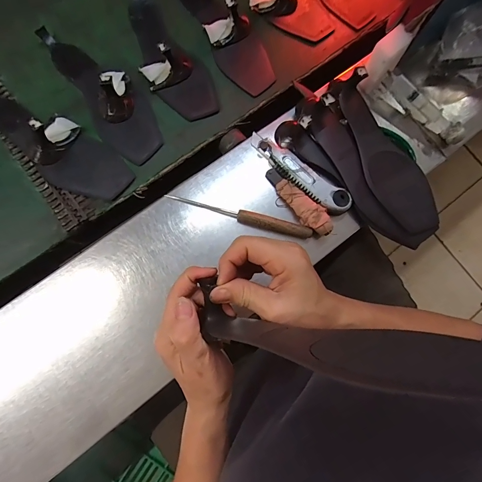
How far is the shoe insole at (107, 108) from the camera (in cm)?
43.3
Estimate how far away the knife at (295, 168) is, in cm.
41.6
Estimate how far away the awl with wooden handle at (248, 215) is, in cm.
40.2
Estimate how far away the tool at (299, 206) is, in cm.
40.7
